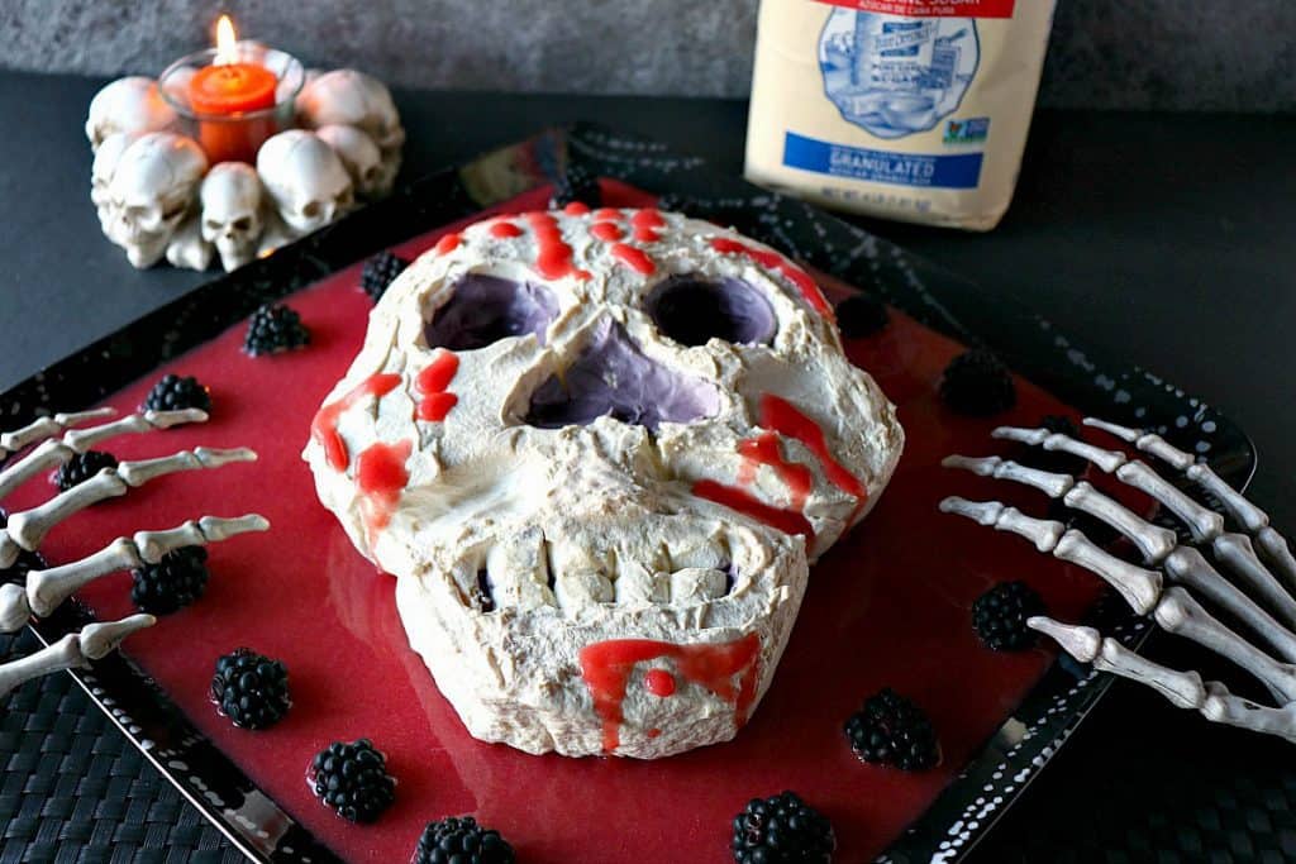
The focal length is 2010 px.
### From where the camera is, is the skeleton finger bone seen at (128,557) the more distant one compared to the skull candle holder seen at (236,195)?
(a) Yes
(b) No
b

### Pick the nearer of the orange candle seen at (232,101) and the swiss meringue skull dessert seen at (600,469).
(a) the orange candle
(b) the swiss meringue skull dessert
b

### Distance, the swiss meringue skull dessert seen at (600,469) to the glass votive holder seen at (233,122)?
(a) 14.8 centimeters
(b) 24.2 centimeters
b

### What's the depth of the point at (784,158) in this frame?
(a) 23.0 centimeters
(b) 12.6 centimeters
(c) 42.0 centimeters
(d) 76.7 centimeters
d

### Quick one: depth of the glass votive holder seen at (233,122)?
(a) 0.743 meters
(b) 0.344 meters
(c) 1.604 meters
a

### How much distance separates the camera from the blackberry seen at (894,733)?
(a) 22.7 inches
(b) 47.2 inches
a

